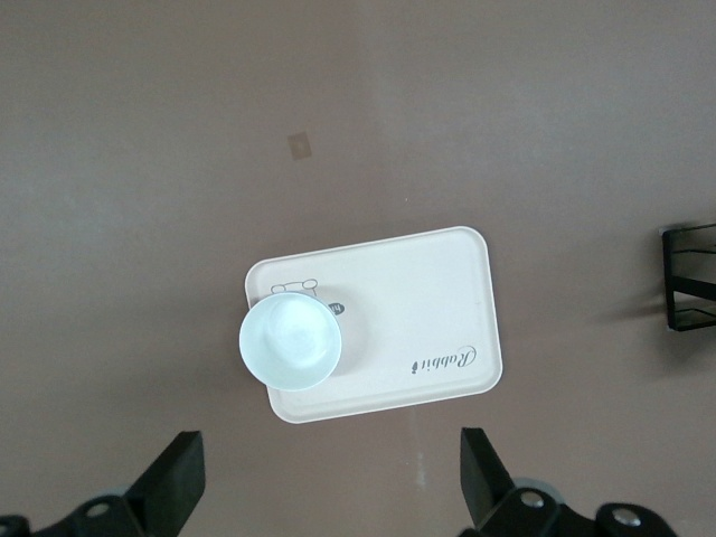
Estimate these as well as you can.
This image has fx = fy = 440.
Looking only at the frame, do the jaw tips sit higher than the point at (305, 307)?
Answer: No.
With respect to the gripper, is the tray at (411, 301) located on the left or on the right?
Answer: Right.
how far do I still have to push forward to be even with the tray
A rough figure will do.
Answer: 39cm.
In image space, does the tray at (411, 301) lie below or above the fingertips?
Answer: Above.
